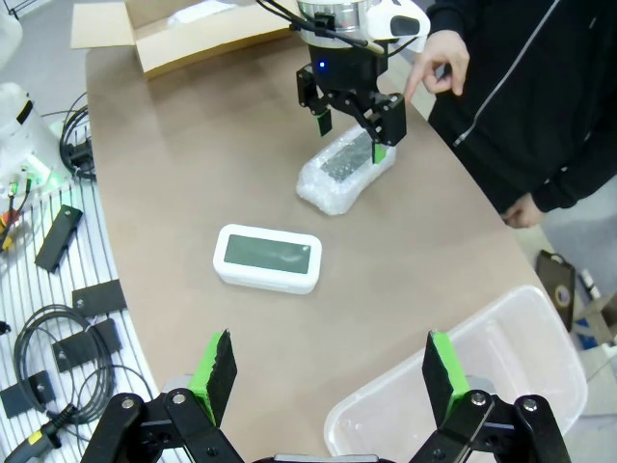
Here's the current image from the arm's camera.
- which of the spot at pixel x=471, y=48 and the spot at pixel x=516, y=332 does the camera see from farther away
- The spot at pixel x=471, y=48.
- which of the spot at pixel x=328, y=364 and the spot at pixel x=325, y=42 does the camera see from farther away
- The spot at pixel x=328, y=364.
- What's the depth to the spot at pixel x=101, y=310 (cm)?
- 56.5cm.
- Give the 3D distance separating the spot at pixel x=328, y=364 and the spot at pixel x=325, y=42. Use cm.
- 37.6cm.
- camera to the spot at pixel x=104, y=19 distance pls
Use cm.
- 55.3cm.
